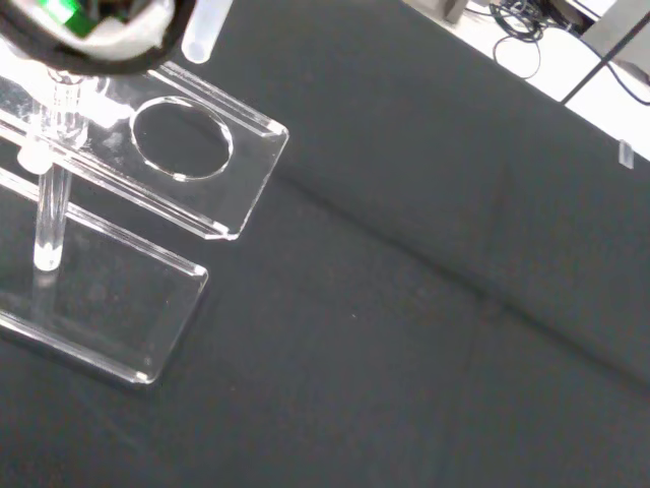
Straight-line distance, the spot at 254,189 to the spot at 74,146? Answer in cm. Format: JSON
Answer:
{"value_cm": 7.9}
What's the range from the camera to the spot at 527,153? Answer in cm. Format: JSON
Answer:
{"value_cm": 71.0}
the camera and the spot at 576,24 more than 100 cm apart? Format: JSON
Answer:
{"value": true}
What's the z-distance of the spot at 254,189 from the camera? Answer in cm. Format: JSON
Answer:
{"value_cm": 29.1}
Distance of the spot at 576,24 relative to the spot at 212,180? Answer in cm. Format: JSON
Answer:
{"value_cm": 190.5}
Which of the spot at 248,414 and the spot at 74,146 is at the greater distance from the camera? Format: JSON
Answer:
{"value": "spot at 248,414"}
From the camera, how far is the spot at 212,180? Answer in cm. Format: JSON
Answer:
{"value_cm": 28.5}
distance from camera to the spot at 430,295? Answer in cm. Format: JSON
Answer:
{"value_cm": 55.2}
